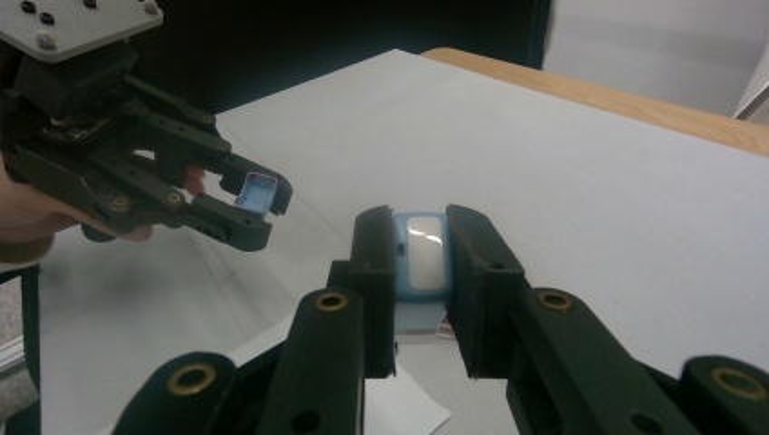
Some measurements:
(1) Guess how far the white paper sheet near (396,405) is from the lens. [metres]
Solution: 0.195 m
